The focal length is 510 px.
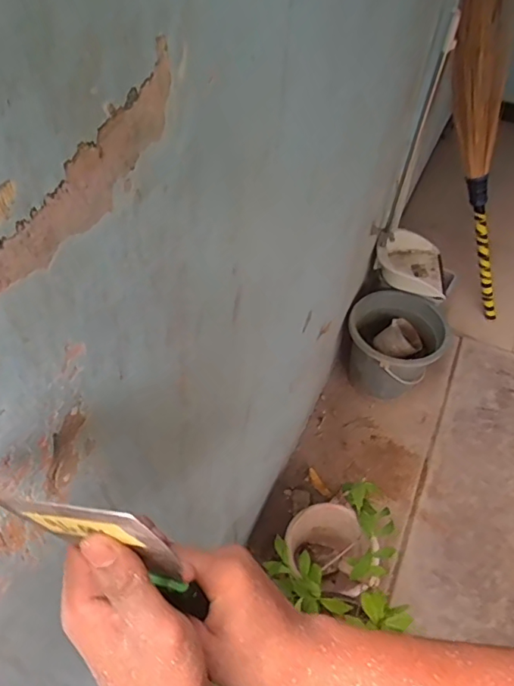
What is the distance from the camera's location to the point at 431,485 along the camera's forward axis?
164.1 centimetres

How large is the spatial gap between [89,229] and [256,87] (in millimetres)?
243

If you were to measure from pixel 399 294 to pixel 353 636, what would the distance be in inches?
62.81

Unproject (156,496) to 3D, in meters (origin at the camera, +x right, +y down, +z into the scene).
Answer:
(-0.113, 0.172, 0.560)

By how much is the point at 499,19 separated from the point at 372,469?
4.140 feet

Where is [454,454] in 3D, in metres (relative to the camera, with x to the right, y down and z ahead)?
(0.656, 0.375, 1.707)

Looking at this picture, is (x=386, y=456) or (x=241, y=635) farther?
(x=386, y=456)

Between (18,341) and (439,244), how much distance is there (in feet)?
6.236

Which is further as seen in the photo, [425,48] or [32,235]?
[425,48]

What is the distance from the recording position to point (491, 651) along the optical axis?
1.182 feet

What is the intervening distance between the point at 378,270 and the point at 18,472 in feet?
5.438

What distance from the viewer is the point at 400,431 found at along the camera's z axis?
1.791 m

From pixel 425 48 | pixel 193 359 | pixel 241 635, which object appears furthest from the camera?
pixel 425 48

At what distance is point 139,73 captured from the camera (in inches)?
11.50

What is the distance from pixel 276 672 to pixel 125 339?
9.55 inches

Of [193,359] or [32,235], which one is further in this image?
[193,359]

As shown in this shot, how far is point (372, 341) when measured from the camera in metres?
1.832

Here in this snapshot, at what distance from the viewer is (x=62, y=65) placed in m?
0.237

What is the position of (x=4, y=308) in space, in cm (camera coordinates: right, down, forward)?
(-12.2, -1.6, 24.6)

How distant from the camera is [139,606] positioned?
240 mm

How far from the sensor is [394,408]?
1.857 m

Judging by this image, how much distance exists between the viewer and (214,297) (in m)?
0.513

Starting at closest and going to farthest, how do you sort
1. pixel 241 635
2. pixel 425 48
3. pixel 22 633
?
pixel 241 635 → pixel 22 633 → pixel 425 48
